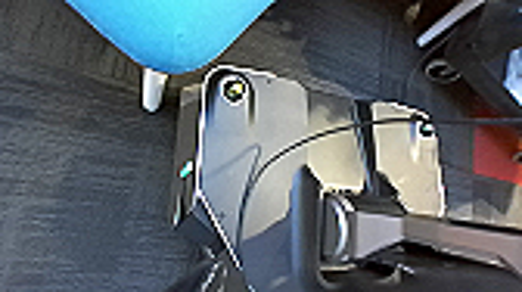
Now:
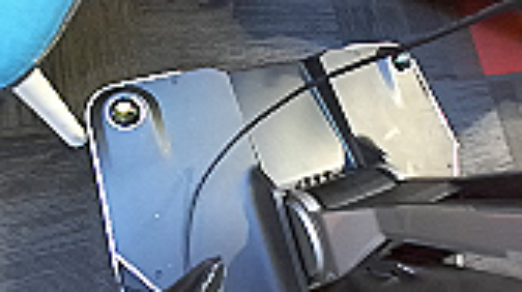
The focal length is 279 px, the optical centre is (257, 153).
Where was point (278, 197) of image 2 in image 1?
[321, 193]
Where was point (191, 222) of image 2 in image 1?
[251, 188]
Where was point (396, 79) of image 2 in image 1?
[418, 142]
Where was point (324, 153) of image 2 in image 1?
[351, 175]
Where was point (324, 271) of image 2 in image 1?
[341, 254]
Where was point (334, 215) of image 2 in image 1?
[366, 216]
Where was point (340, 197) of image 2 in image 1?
[367, 207]
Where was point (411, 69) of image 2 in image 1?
[431, 139]
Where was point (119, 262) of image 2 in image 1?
[198, 197]
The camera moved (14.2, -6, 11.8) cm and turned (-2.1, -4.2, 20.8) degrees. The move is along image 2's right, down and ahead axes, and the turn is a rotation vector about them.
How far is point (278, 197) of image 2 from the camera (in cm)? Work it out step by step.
In image 1: (321, 193)
Lens distortion: small
With the camera's turn undone = (321, 193) rotated by (2.1, 4.2, -20.8) degrees = (351, 154)
Shift in x = 351 - 278 = 73 px
Pixels from centre = 351 - 257 = 94 px
Depth = (focal length · move right - pixels from centre · move ahead) / shift = (279 · 14.2 - 94 · 11.8) / 73 = (3961.8 - 1109.2) / 73 = 2852.6 / 73 = 39.1 cm
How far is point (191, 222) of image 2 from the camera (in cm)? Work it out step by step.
In image 1: (251, 188)
Lens distortion: small
With the camera's turn undone = (251, 188) rotated by (2.1, 4.2, -20.8) degrees = (282, 174)
Shift in x = 282 - 191 = 91 px
Pixels from centre = 282 - 257 = 25 px
Depth = (focal length · move right - pixels from centre · move ahead) / shift = (279 · 14.2 - 25 · 11.8) / 91 = (3961.8 - 295) / 91 = 3666.8 / 91 = 40.3 cm
